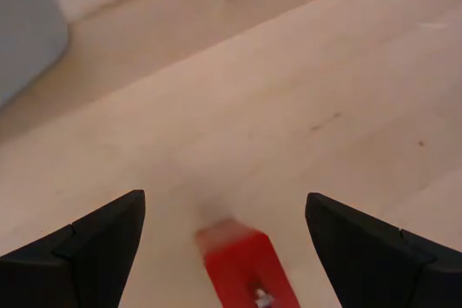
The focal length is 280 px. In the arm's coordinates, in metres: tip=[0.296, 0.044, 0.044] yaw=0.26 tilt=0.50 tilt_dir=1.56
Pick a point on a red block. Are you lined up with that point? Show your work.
Red block: at (249, 266)
Where the gripper would land: (202, 199)
Error right in the picture ~ 0.010 m
Error up in the picture ~ -0.024 m
Picture right, in the arm's axes = (cos(yaw), sin(yaw)) = (cos(0.26), sin(0.26)) = (0.966, 0.257)
Picture up, in the arm's axes = (-sin(yaw), cos(yaw)) = (-0.257, 0.966)
Move = error right * picture right + error up * picture up = 0.010 * (0.966, 0.257) + (-0.024) * (-0.257, 0.966) = (0.016, -0.021) m
Goal = tip + move = (0.296, 0.044) + (0.016, -0.021) = (0.312, 0.023) m
Distance to move = sqrt(0.016**2 + (-0.021)**2) = 0.026 m
Lined up (within 0.02 m)? 0.026 >= 0.02, so no
